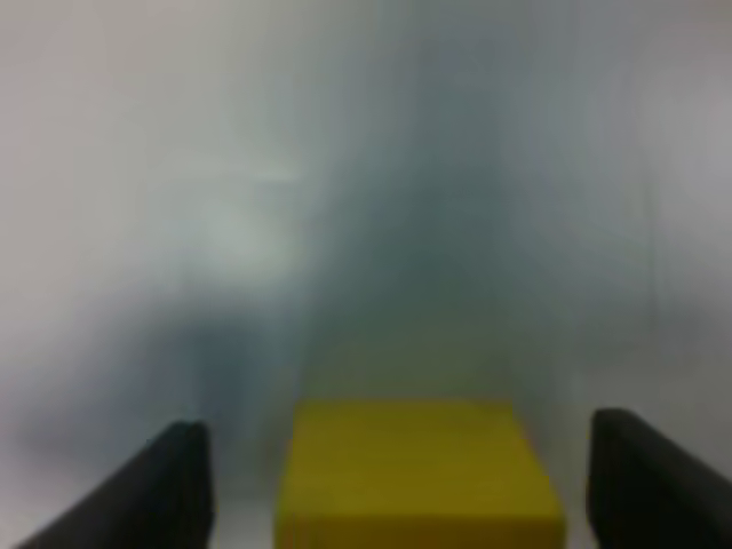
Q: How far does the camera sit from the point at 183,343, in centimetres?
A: That's 12.4 centimetres.
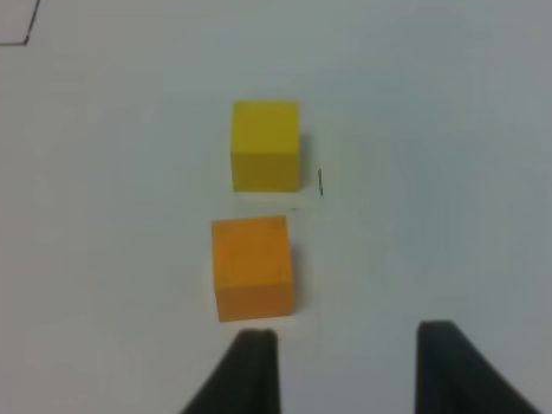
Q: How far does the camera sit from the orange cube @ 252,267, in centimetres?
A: That's 36.1 centimetres.
